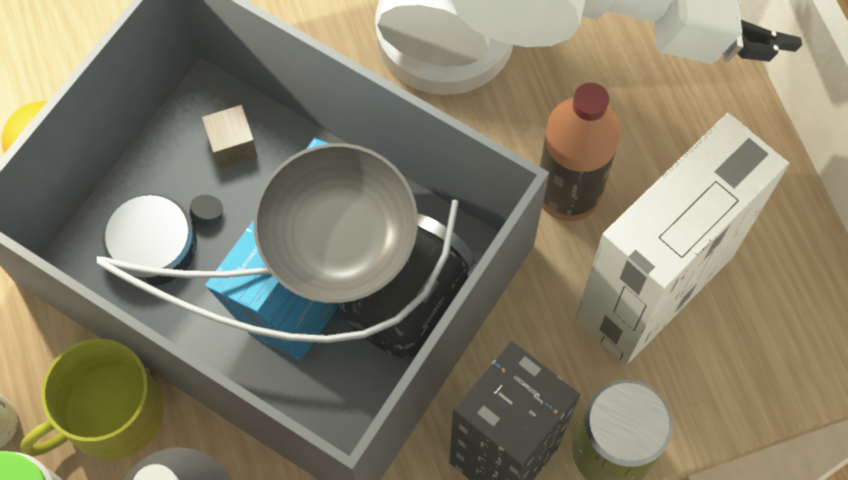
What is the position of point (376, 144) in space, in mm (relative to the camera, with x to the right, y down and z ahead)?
(-46, -92, 1270)

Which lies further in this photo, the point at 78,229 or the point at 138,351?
the point at 78,229

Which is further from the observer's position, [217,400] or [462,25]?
[462,25]

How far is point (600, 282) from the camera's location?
1.127 metres

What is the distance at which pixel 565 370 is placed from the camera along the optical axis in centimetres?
122.9

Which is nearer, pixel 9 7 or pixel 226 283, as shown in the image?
pixel 226 283

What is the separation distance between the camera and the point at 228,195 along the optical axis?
4.238 feet

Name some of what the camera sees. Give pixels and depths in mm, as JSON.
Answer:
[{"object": "box", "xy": [511, 419], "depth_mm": 1010}]

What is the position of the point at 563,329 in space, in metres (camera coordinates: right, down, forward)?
(0.131, 0.084, 1.244)

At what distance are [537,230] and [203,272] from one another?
1.093 ft

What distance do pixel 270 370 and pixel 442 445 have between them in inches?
6.86

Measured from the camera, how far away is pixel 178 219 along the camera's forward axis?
1.245m

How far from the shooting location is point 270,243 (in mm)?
1135

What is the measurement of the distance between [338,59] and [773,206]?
45.4 centimetres

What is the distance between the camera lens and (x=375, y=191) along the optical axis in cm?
115.5

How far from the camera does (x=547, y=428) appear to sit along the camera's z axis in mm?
1008

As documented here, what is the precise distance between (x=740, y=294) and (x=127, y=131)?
24.12 inches

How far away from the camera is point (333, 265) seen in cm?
114.5
